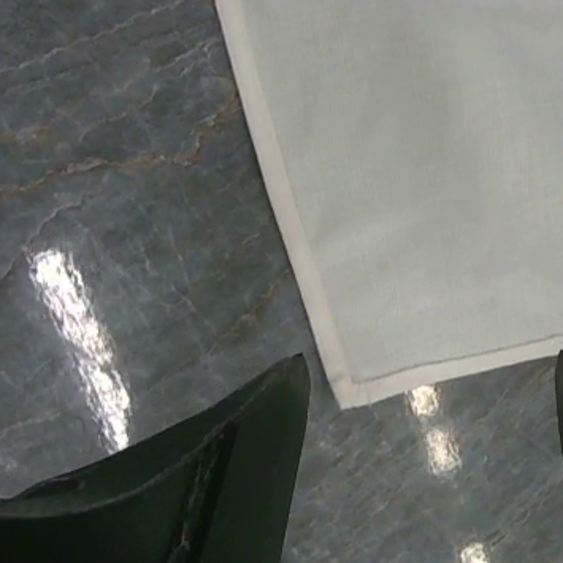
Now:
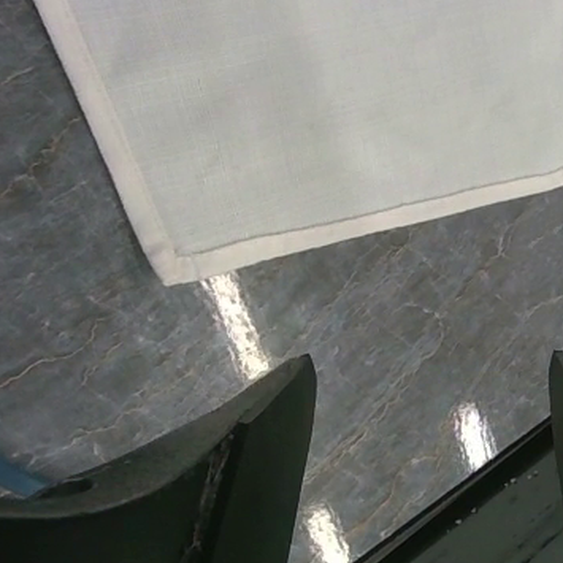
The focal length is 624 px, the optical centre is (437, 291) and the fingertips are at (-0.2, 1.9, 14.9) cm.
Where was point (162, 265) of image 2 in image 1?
[341, 391]
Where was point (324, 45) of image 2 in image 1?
[491, 200]
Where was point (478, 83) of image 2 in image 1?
out of view
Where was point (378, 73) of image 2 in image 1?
[538, 221]
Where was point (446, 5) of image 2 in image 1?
out of view
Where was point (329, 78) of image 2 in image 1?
[493, 228]
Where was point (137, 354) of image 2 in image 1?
[318, 456]
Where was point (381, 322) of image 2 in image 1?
[528, 436]
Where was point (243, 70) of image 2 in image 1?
[419, 226]
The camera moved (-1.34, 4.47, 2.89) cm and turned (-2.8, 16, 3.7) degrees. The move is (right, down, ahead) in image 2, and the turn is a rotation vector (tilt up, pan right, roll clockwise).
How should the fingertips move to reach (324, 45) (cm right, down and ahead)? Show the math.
Same point in image 1: (491, 200)
Lens distortion: small
Without the rotation = (491, 200) rotated by (2.8, -16, -3.7) degrees = (308, 169)
Parallax in y = 169 - 45 = 124 px
Pixels from centre = 169 - 291 = -122 px
Depth = (focal length × move down - pixels from centre × move ahead) / parallax = (624 × 4.47 - (-122) × 2.89) / 124 = (2789.28 - (-352.58)) / 124 = 3141.86 / 124 = 25.3 cm
Right of the camera = (x - centre x) × depth / focal length = (324 - 437) × 25.3 / 624 = -4.6 cm
Down from the camera = (y - centre y) × depth / focal length = (45 - 291) × 25.3 / 624 = -10.0 cm
Offset = (right, down, depth) - fingertips = (-4.6, -10.0, 25.3) - (-0.2, 1.9, 14.9) = (-4.4, -11.9, 10.4) cm
Is that point where the fingertips would close? no
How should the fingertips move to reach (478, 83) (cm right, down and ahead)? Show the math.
Same point in image 1: out of view, so can't triangulate
Depth ≈ 31.4 cm
Right of the camera = (x - centre x) × depth / focal length = (478 - 437) × 31.4 / 624 = 2.1 cm
Down from the camera = (y - centre y) × depth / focal length = (83 - 291) × 31.4 / 624 = -10.5 cm
Offset = (right, down, depth) - fingertips = (2.1, -10.5, 31.4) - (-0.2, 1.9, 14.9) = (2.3, -12.4, 16.5) cm
Is that point where the fingertips would close? no
